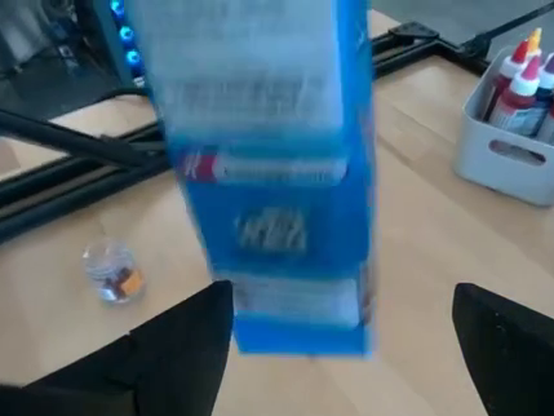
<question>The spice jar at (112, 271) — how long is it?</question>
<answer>6.1 cm</answer>
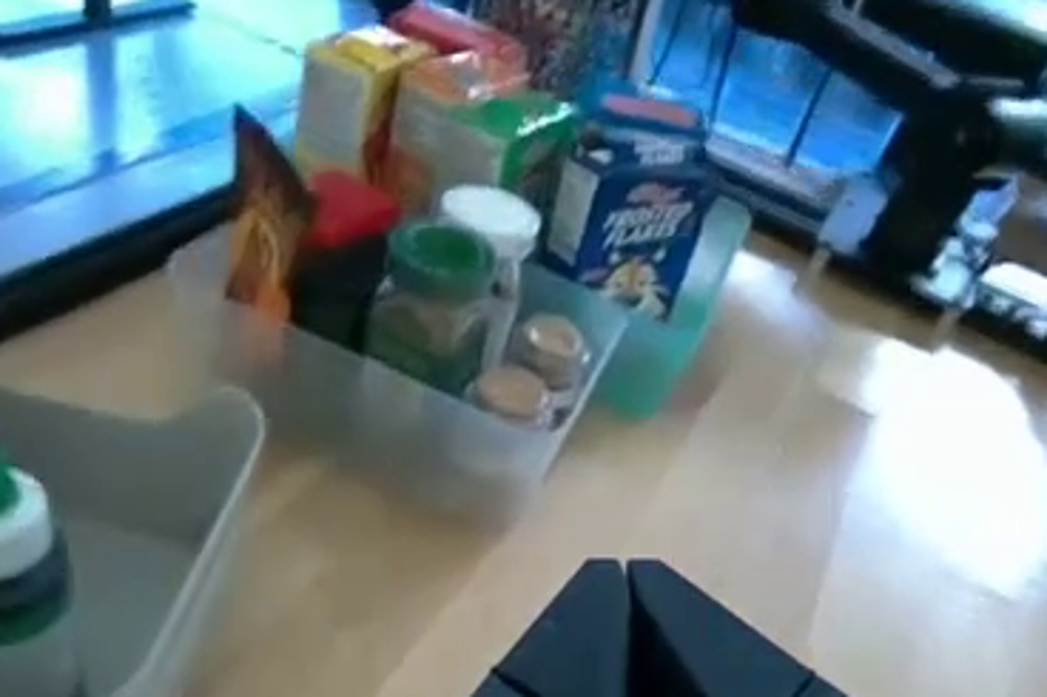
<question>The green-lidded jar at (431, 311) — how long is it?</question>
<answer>6.3 cm</answer>
